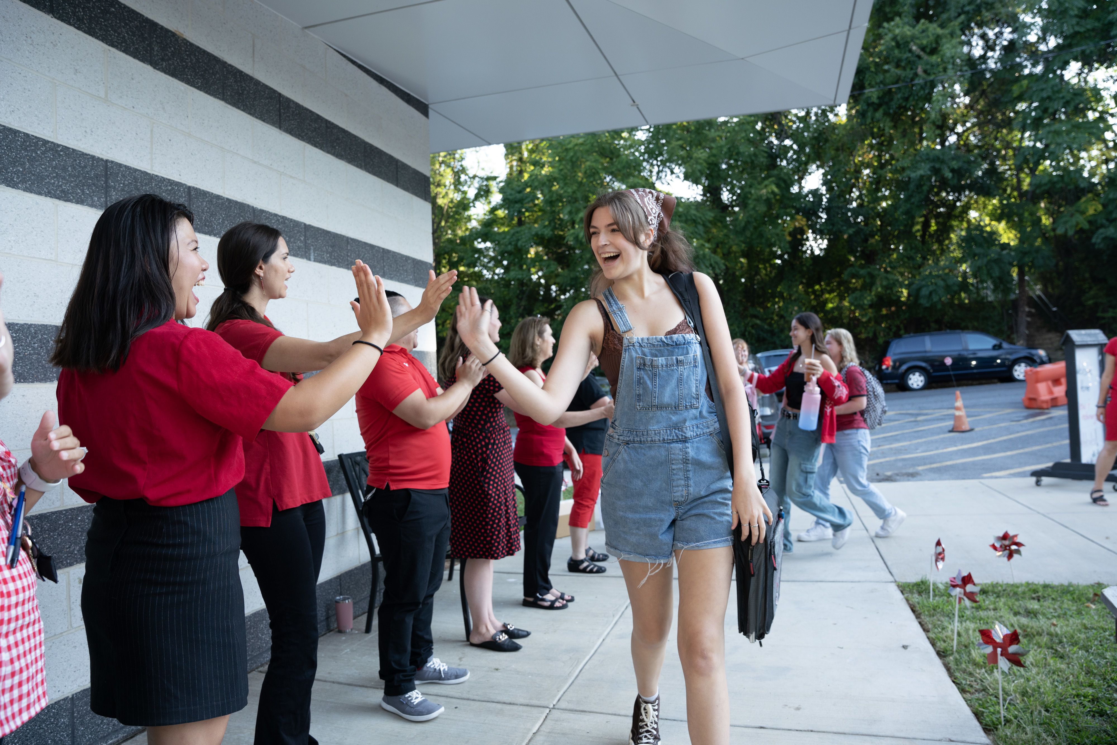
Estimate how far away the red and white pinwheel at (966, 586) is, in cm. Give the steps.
Opposite edges: (970, 573), (970, 601)
True size ≈ 13.7 cm
Apparent size = 601 - 573 = 28 px
Focal length ≈ 760 px
Depth = focal length × true size / apparent size = 760 × 13.7 / 28 = 371.9 cm
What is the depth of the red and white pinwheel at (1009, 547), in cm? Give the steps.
Opposite edges: (995, 536), (1012, 558)
True size ≈ 15.5 cm
Apparent size = √((1012 - 995)² + (558 - 536)²) = 28 px
Depth = focal length × true size / apparent size = 760 × 15.5 / 28 = 420.7 cm
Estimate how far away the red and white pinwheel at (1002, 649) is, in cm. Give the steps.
Opposite edges: (981, 650), (1027, 650)
True size ≈ 17.6 cm
Apparent size = 1027 - 981 = 46 px
Depth = focal length × true size / apparent size = 760 × 17.6 / 46 = 290.8 cm
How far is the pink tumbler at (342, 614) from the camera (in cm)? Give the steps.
Opposite edges: (343, 595), (344, 633)
True size ≈ 22.0 cm
Apparent size = √((344 - 343)² + (633 - 595)²) = 38 px
Depth = focal length × true size / apparent size = 760 × 22.0 / 38 = 440.0 cm
